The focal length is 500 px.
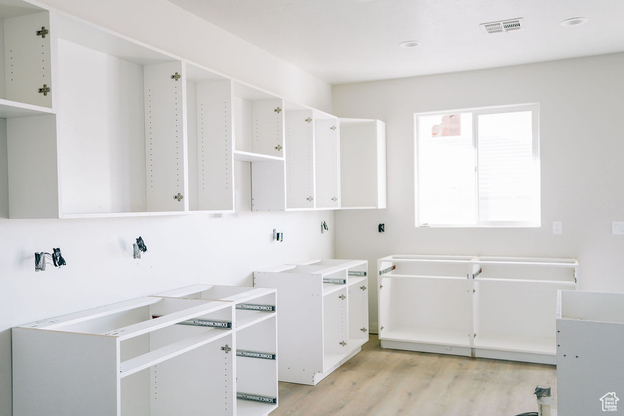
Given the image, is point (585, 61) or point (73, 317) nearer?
point (73, 317)

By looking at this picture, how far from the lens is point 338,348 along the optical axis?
4.37 meters

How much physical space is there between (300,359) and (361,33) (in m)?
2.52

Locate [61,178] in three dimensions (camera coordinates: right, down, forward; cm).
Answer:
(-103, -12, 207)

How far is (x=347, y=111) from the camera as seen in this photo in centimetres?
552

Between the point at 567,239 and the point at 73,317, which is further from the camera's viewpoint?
the point at 567,239

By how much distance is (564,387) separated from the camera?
7.36ft

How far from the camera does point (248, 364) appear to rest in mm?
3275

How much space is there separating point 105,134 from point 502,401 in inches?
119

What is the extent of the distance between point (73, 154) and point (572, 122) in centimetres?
416

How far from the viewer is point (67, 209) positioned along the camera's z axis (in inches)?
95.0

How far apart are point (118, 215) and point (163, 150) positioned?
0.57m

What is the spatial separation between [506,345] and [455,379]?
797 millimetres

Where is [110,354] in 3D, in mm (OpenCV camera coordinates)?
(-784, 571, 1963)

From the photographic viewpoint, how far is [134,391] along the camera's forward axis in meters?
2.80

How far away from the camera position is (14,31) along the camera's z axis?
2105 mm

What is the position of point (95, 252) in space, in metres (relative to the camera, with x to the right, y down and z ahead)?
(-1.09, 0.23, 2.56)

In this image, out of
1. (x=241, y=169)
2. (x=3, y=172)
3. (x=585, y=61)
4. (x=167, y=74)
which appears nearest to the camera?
(x=3, y=172)

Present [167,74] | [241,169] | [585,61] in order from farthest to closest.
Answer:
[585,61] > [241,169] > [167,74]

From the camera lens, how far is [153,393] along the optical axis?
288cm

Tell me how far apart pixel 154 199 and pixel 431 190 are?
10.6ft

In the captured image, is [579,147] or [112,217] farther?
[579,147]

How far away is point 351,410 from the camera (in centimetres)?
332
